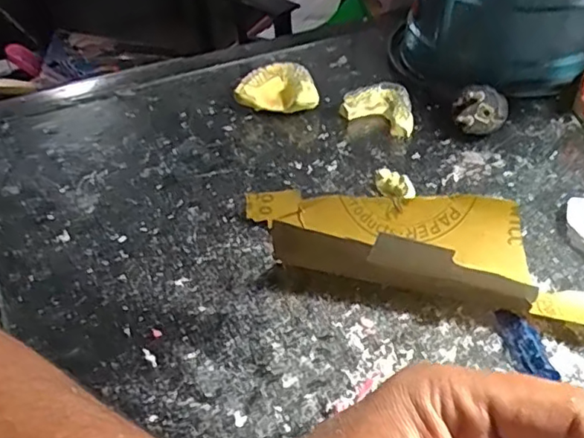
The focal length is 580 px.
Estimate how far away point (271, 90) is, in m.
0.465
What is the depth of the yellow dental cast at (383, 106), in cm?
46.3
